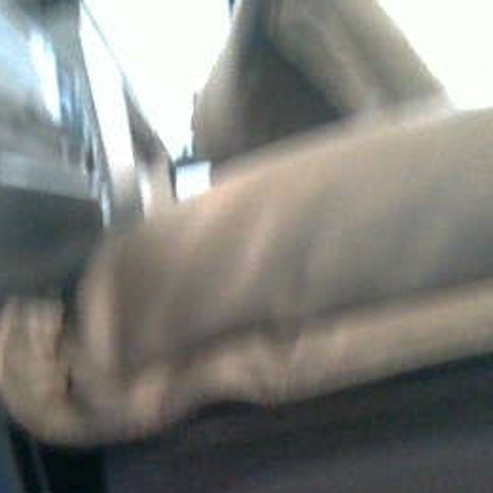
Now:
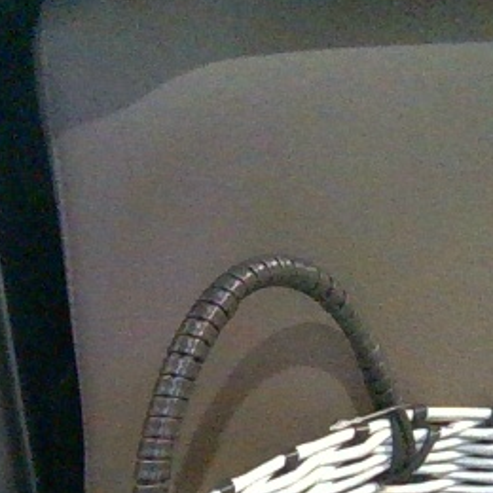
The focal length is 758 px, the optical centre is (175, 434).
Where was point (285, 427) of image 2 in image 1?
out of view
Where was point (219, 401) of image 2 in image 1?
out of view
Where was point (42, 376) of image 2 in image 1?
out of view
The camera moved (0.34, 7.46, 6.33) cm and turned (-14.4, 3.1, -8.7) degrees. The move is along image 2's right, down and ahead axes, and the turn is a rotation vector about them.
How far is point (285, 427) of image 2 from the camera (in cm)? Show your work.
Same point in image 1: out of view, so can't triangulate
Depth by eye: about 34.1 cm
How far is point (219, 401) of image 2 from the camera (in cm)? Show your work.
Same point in image 1: out of view, so can't triangulate
Depth by eye: about 33.7 cm
